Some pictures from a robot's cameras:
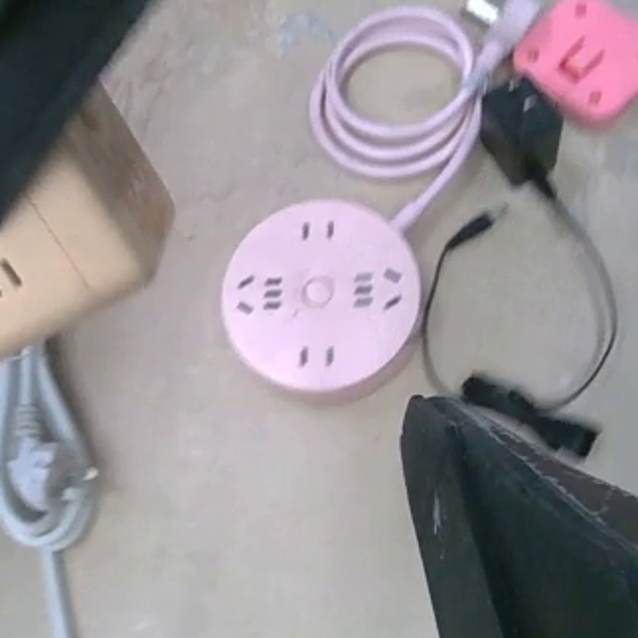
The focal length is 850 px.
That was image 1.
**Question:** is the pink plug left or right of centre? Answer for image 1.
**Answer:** Right

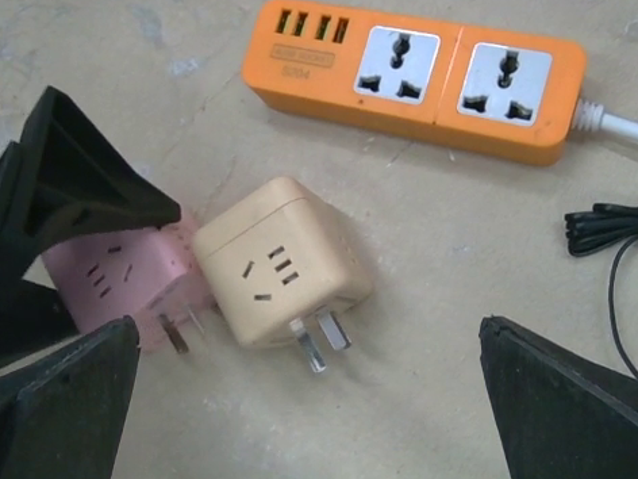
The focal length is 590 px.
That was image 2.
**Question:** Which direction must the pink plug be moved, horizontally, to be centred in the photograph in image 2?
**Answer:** Right

